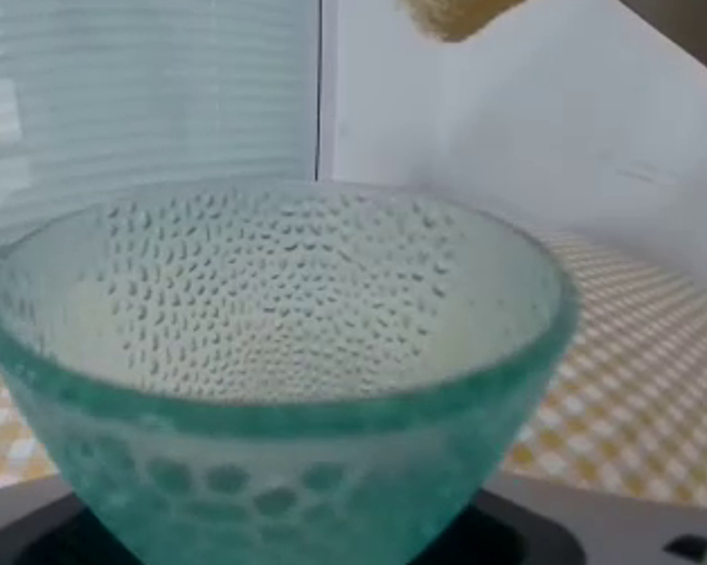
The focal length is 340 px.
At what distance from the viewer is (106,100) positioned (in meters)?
0.308

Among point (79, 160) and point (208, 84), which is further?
point (208, 84)

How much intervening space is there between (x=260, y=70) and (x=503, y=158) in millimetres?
415

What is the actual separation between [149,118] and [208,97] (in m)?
0.084

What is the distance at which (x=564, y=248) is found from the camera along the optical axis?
412 mm

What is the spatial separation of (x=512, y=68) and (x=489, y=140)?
125mm

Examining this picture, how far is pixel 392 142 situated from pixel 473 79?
18.2 cm

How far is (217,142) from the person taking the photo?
1.389 feet

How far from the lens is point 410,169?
65.6cm

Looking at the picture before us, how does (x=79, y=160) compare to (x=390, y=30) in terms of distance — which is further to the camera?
(x=390, y=30)

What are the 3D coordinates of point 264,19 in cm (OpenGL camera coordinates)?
(-10.3, 36.9, -39.6)

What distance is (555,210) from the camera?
20.47 inches

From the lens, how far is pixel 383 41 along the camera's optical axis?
509mm

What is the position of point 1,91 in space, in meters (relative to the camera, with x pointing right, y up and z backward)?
(-0.369, 0.226, -0.218)

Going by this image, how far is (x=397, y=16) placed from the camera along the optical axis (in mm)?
505

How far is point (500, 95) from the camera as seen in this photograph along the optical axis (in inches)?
20.89

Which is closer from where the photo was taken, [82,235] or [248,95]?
[82,235]
